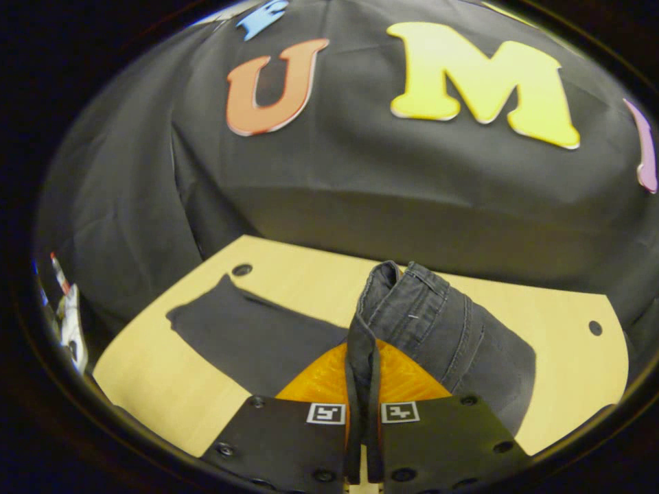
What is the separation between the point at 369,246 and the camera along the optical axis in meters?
0.465

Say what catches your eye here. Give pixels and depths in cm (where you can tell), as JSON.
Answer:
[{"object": "pale wooden table", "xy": [537, 309], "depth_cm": 26.3}, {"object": "dark charcoal denim jeans", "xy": [428, 329]}]

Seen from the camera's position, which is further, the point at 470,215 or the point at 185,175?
the point at 185,175

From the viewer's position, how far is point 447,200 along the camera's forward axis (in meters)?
0.347

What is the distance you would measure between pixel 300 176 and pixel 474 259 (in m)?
0.402

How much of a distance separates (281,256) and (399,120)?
40.4 cm

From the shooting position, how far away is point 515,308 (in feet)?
0.932

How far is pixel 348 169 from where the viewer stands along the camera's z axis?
38.5cm

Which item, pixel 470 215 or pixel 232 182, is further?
pixel 232 182

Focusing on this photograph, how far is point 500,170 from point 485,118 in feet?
0.366

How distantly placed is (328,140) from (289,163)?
90 millimetres

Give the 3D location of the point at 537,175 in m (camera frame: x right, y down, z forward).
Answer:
(0.356, -0.151, 0.231)

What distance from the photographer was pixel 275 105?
33.4 cm

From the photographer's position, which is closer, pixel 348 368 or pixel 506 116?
pixel 348 368

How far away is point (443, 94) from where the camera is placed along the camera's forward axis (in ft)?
0.826

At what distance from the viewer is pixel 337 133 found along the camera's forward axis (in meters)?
0.350

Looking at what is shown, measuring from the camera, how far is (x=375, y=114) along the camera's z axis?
1.041ft

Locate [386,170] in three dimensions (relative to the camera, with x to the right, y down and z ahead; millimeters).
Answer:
(100, -160, 370)
